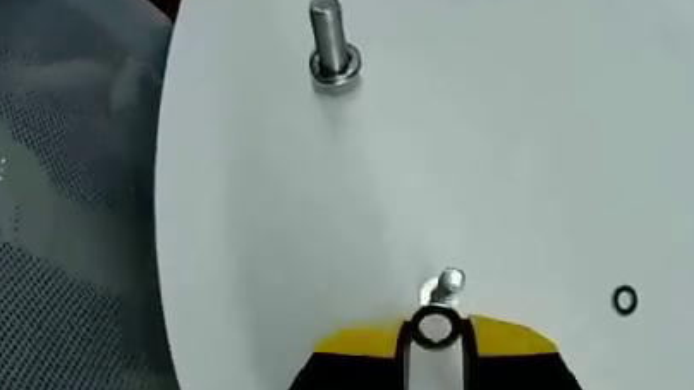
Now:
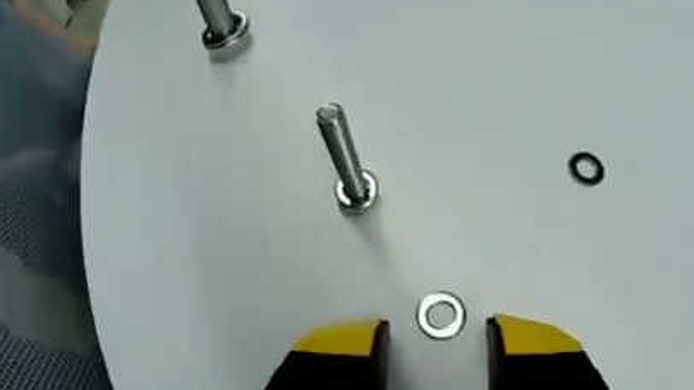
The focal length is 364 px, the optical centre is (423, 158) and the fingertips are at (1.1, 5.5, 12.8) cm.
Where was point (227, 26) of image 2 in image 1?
[339, 63]
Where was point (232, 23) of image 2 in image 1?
[345, 59]
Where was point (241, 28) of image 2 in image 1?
[353, 68]
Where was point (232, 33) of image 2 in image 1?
[343, 72]
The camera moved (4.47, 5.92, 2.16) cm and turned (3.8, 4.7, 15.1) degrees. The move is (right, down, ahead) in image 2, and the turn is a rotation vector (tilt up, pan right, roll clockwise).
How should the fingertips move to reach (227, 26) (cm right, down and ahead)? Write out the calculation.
Same point in image 1: (339, 63)
Lens distortion: too large to triangulate
Depth by eye ~ 21.1 cm
Right of the camera ~ -13.4 cm
Down from the camera ~ -9.1 cm
Offset = (right, down, depth) - fingertips = (-13.4, -9.1, 21.1) - (1.1, 5.5, 12.8) = (-14.5, -14.6, 8.3) cm
Would closing now pinch that exact spot? no
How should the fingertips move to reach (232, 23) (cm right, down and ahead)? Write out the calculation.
Same point in image 1: (345, 59)
Lens distortion: too large to triangulate
Depth by eye ~ 21.4 cm
Right of the camera ~ -13.2 cm
Down from the camera ~ -9.4 cm
Offset = (right, down, depth) - fingertips = (-13.2, -9.4, 21.4) - (1.1, 5.5, 12.8) = (-14.3, -14.9, 8.6) cm
Would closing now pinch that exact spot? no
